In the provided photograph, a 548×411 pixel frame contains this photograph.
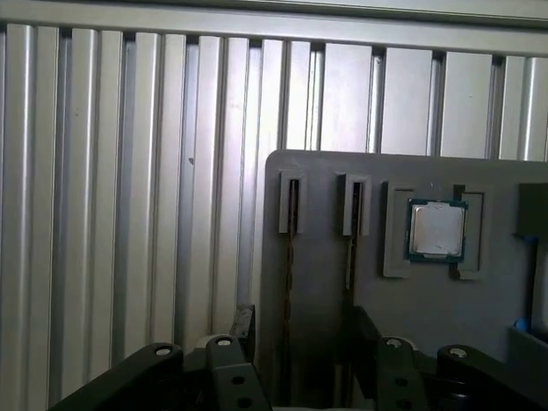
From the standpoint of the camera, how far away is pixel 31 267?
0.220 meters

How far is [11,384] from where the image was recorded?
222 millimetres

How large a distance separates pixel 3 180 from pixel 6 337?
0.101 m

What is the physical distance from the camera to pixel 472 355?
100mm

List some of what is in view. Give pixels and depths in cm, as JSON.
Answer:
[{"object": "grey tray", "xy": [324, 266], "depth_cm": 21.6}, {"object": "ram", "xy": [297, 250], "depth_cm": 21.6}]

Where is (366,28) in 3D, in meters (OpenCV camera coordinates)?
(0.059, -0.113, 0.220)

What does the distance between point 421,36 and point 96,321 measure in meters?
0.278

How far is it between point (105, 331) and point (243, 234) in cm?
10.9

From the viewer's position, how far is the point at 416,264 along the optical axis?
0.217 metres

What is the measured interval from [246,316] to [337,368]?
0.352 feet

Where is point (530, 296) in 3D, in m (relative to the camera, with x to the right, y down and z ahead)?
(0.165, 0.058, 0.219)

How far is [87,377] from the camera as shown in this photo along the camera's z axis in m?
0.222

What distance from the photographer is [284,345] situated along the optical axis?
21.4cm

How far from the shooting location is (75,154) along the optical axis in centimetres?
21.9

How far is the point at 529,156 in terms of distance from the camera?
222 millimetres
